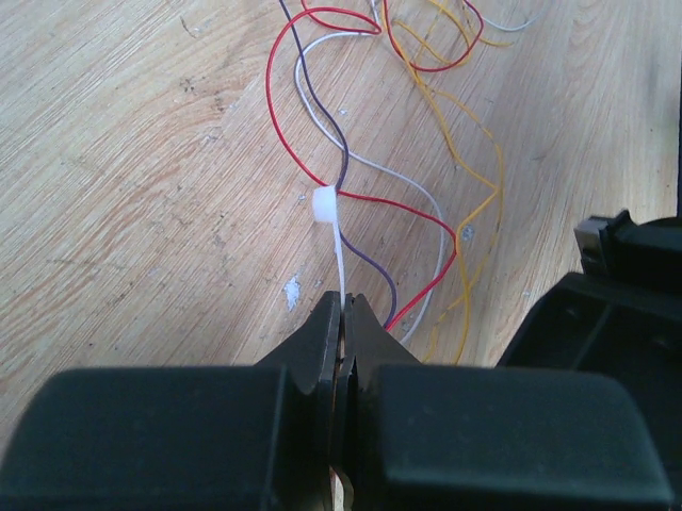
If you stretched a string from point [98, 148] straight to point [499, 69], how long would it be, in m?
approx. 0.286m

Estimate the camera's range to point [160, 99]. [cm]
approx. 22.4cm

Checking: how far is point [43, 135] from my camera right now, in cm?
approx. 19.8cm

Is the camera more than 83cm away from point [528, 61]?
no

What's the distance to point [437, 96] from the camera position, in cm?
approx. 29.1cm

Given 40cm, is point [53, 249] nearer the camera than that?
yes

